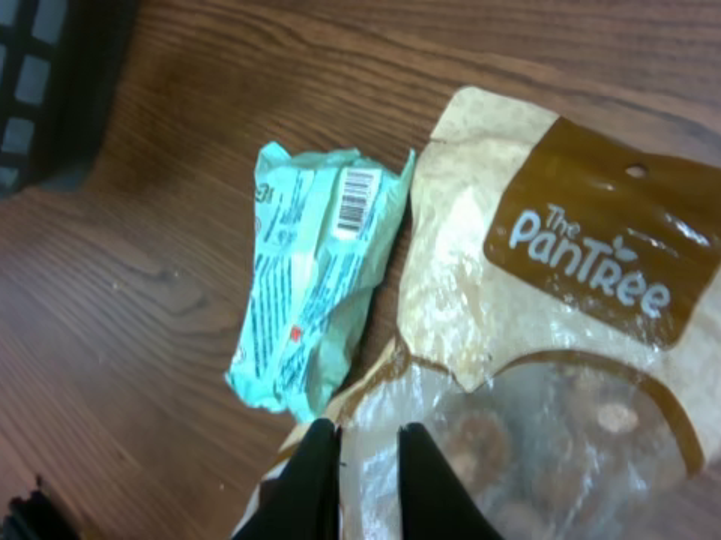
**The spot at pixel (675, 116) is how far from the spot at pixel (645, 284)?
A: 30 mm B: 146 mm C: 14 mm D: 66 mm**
D: 66 mm

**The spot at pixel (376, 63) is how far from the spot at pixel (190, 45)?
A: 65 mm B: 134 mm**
B: 134 mm

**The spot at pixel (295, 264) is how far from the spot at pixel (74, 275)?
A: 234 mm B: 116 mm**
A: 234 mm

